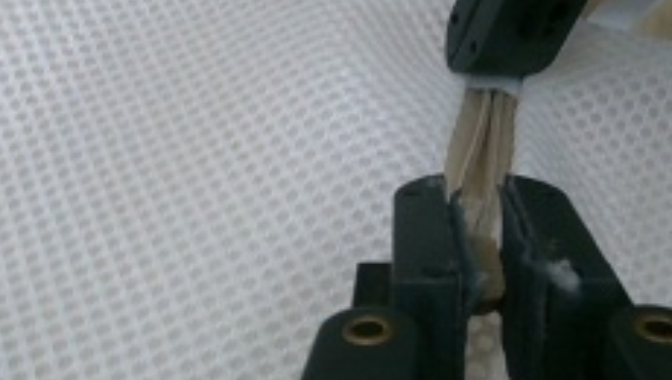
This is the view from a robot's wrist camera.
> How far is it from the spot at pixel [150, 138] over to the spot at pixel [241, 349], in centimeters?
5.8 centimeters
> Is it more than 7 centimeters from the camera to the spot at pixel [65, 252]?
Yep
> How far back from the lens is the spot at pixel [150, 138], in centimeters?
16.1 centimeters
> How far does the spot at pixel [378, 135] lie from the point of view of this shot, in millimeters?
154 millimeters
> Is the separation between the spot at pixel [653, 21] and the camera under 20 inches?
Yep
